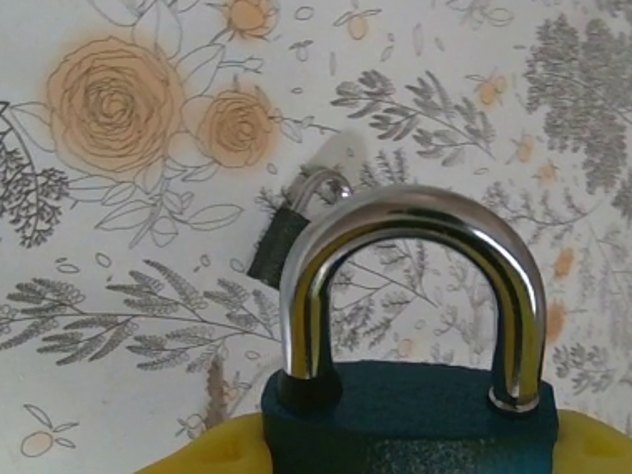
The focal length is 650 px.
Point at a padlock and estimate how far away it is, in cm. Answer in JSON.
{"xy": [413, 468], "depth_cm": 7.5}
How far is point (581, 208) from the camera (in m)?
0.410
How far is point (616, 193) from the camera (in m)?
0.444
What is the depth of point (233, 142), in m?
0.222
